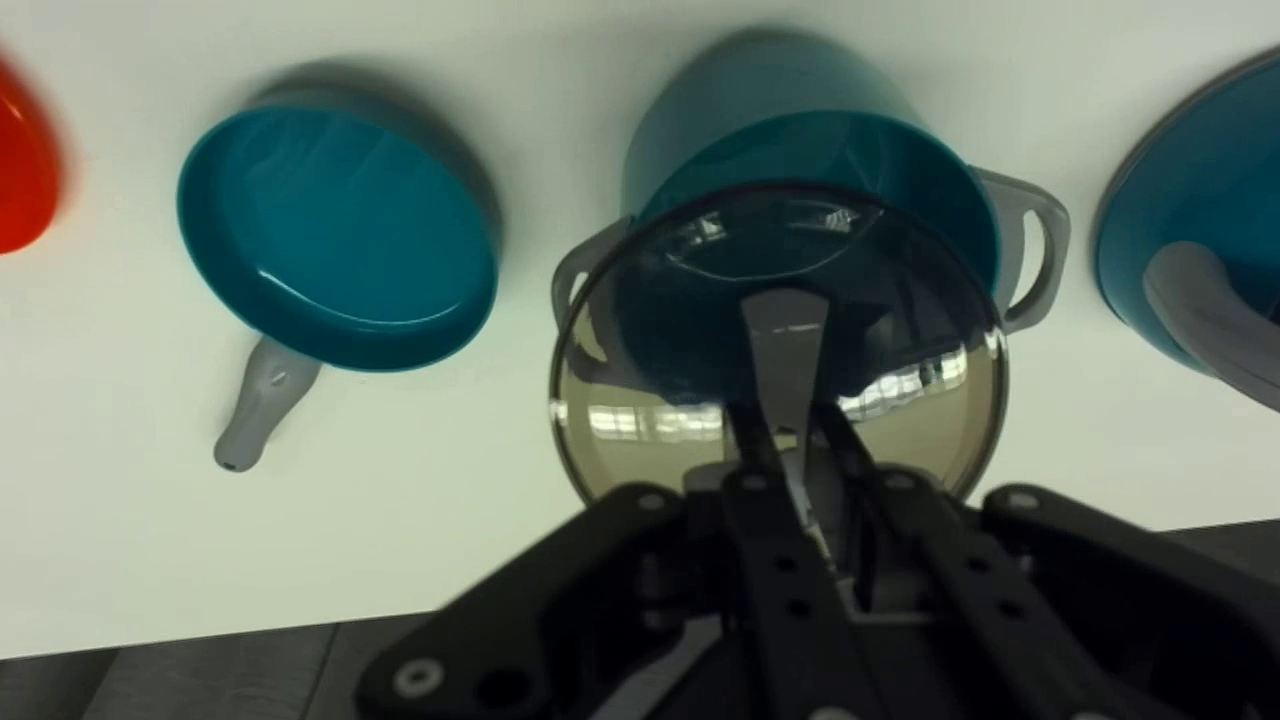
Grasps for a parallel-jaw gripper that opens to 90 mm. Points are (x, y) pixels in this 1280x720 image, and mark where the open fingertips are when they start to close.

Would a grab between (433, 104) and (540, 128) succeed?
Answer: No

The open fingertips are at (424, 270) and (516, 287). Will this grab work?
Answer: Yes

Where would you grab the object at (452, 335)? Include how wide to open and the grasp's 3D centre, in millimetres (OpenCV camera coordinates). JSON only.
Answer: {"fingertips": [[344, 398], [353, 285]], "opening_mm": 66, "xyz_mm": [-131, -8, 325]}

